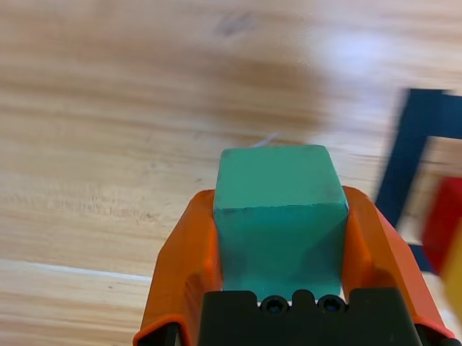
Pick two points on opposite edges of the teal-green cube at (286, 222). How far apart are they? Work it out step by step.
True size ≈ 4.0 cm
Opposite edges: (216, 225), (345, 220)
Apparent size = √((345 − 216)² + (225 − 220)²) = 129 px
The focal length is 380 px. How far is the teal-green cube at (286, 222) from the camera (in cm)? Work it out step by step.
Distance from the camera = focal length × true size / apparent size = 380 × 4.0 / 129 = 11.8 cm
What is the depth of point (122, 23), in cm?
15.9
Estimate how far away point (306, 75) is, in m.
0.167
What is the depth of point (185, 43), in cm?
16.2
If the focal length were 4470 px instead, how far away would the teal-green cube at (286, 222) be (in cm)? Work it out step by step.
Distance from the camera = focal length × true size / apparent size = 4470 × 4.0 / 129 = 138.6 cm
